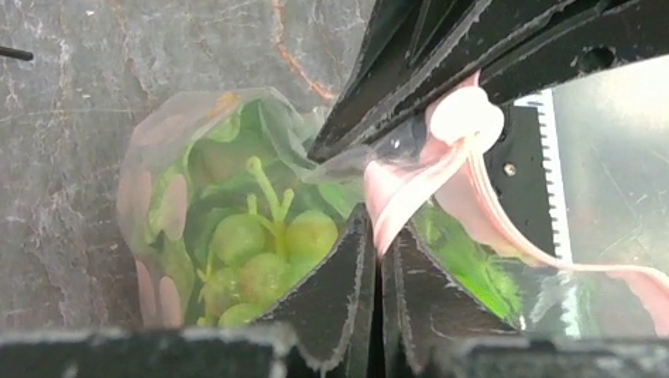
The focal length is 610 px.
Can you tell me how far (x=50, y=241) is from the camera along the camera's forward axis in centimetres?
44.2

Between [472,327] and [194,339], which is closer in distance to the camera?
[194,339]

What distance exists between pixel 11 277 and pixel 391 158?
35.5 centimetres

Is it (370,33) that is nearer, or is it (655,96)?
(370,33)

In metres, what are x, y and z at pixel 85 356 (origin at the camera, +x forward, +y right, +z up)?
(0.035, -0.013, -0.009)

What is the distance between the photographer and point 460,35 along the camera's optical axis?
0.15 metres

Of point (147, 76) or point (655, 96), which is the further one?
point (655, 96)

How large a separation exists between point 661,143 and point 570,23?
0.49m

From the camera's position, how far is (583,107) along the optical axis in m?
0.55

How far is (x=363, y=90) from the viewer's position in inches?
6.92

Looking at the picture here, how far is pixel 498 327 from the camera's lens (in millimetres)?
78

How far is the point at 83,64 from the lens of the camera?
48.0 centimetres

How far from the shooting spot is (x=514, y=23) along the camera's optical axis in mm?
141

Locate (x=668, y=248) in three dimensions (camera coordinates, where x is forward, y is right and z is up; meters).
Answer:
(0.525, 0.298, -0.054)

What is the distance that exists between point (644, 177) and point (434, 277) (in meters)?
0.52

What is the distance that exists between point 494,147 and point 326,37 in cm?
17.5

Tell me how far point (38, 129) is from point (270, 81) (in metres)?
0.17

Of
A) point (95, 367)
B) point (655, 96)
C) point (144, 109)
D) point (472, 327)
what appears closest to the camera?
point (95, 367)

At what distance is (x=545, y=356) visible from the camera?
0.03 meters

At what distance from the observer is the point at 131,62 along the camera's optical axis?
0.49 metres

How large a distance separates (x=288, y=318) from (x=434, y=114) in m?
0.09

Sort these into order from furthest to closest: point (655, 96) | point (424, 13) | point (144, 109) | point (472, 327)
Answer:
1. point (655, 96)
2. point (144, 109)
3. point (424, 13)
4. point (472, 327)

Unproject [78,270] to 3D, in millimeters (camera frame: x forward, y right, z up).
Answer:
(440, -174, -54)
